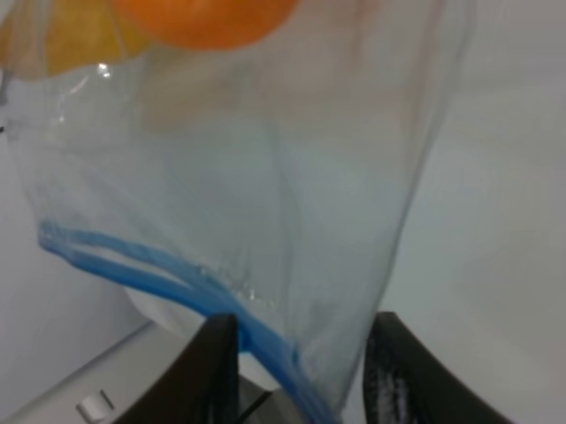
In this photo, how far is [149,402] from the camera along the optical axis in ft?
0.281

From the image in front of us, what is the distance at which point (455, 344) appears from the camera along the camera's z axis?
0.201 metres

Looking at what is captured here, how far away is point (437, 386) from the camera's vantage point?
0.305 ft

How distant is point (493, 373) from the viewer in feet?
0.630

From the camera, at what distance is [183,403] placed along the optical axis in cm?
9.4

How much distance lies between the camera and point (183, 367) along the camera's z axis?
0.320 feet

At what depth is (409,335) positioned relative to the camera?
108 mm

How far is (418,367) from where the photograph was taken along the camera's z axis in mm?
99
